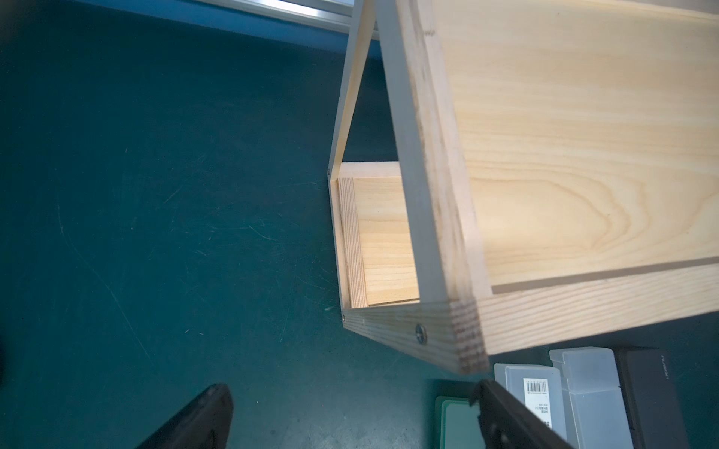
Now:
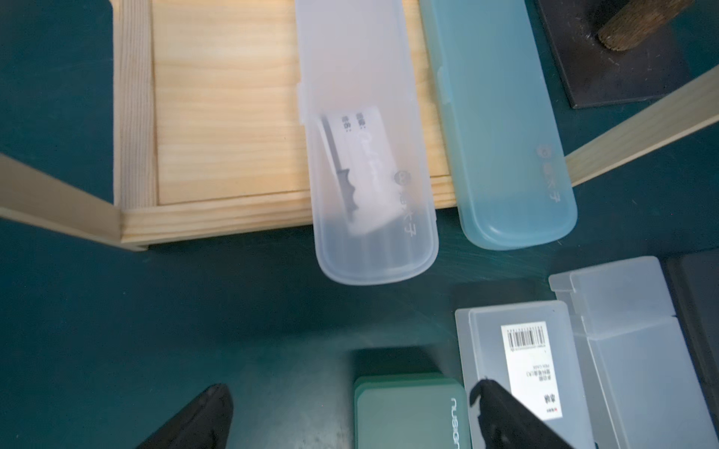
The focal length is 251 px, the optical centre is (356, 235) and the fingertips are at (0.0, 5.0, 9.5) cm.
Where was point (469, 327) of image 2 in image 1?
[505, 376]
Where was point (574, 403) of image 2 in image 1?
[559, 428]
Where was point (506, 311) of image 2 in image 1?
[526, 369]
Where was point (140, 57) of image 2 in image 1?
[351, 216]
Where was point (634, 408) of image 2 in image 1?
[592, 438]
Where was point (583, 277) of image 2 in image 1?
[569, 355]
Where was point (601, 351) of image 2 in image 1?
[576, 401]
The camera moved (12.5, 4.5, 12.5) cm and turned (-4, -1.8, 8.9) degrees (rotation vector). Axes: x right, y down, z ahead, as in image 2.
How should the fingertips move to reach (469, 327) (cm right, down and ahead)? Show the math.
In image 1: (505, 376)
Lens distortion: small
With the camera's turn undone = (505, 376) rotated by (4, 1.8, -8.9) degrees = (529, 332)
Parallax in x = 529 − 469 = 60 px
Pixels from centre = 529 − 356 = 173 px
Depth = (focal length × move right − pixels from centre × move ahead) / parallax = (251 × 12.5 − 173 × 12.5) / 60 = (3137.5 − 2162.5) / 60 = 975 / 60 = 16.2 cm
Right of the camera ≈ 7.3 cm
Down from the camera ≈ 5.6 cm
Offset = (right, down, depth) − fingertips = (7.3, 5.6, 16.2) − (0.0, 5.0, 9.5) = (7.3, 0.6, 6.7) cm
Would closing now pinch that exact spot? no
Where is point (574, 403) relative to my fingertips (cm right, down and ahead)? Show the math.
In image 1: (559, 428)
Lens distortion: small, but non-square pixels can throw off triangulation
Depth by eye ≈ 16.1 cm
Right of the camera ≈ 14.0 cm
Down from the camera ≈ 10.1 cm
Offset = (right, down, depth) − fingertips = (14.0, 10.1, 16.1) − (0.0, 5.0, 9.5) = (14.0, 5.1, 6.6) cm
Would closing now pinch that exact spot? no
